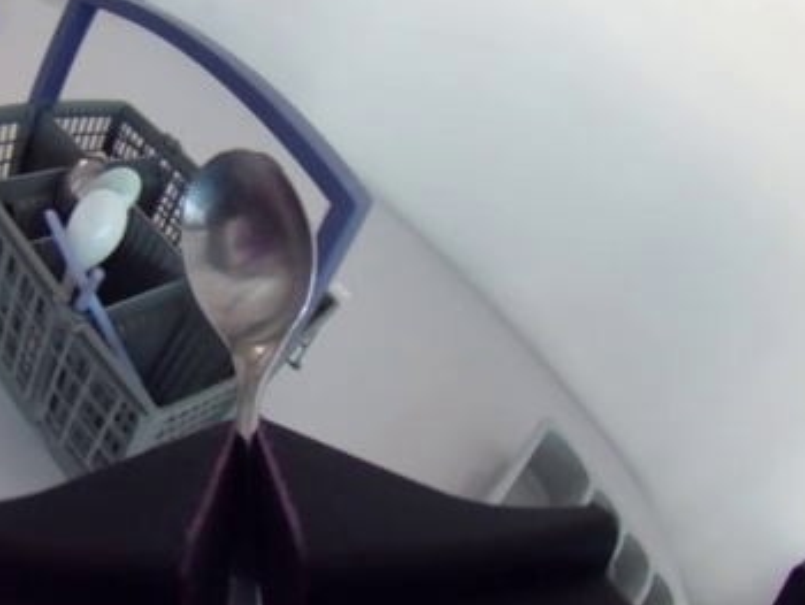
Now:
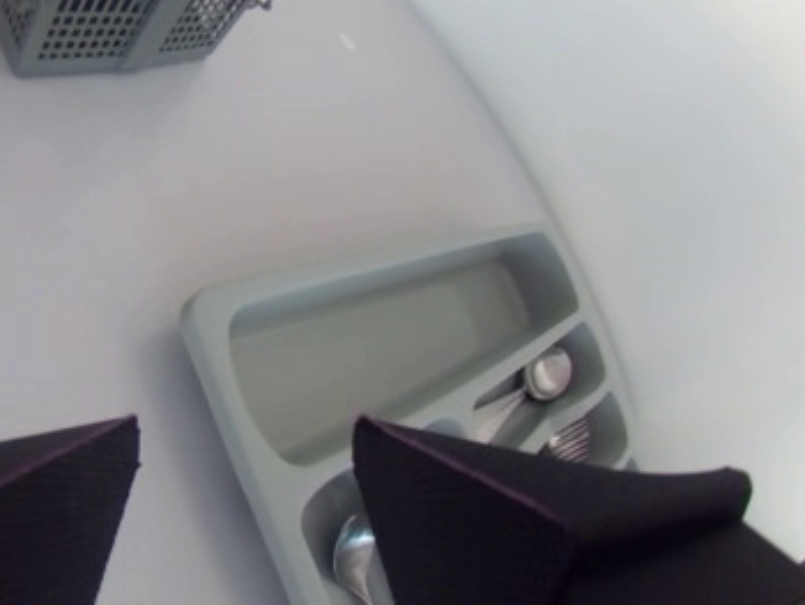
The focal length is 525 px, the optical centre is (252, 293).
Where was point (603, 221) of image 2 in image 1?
[589, 356]
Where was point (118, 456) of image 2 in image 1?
on the gripper
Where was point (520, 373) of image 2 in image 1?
hidden
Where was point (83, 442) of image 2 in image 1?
on the gripper
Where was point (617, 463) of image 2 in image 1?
[645, 587]
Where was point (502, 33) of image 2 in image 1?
[465, 206]
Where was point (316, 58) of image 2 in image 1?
[328, 336]
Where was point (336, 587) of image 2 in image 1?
out of view
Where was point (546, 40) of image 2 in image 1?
[507, 204]
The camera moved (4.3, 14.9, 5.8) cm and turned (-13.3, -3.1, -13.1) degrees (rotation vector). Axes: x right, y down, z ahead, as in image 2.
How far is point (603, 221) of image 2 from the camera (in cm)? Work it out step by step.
Match in image 1: (589, 356)
Lens distortion: too large to triangulate
Depth by eye ≈ 56.6 cm
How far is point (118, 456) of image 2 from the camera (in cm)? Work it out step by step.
Match in image 1: it moves with the camera, so can't triangulate
Depth by eye ≈ 10.1 cm
